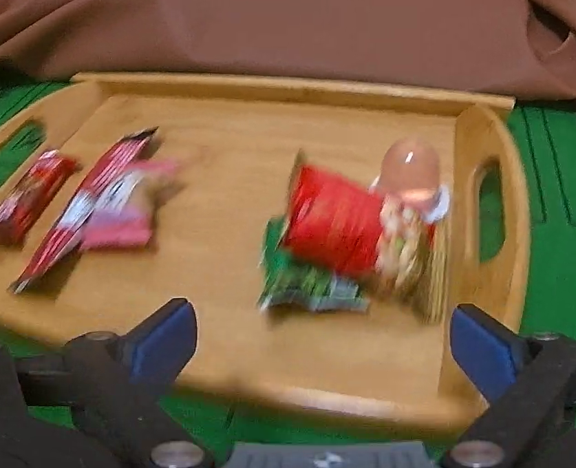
| viewer distance to point (409, 84) (cm) | 38 |
| viewer distance to point (374, 396) (cm) | 21 |
| viewer distance to point (307, 222) (cm) | 23 |
| viewer distance to point (215, 304) (cm) | 26 |
| viewer distance to point (193, 455) (cm) | 6 |
| viewer distance to point (449, 8) (cm) | 41 |
| point (260, 246) depth from viewpoint (cm) | 28 |
| distance from point (409, 84) to point (374, 396) (cm) | 26 |
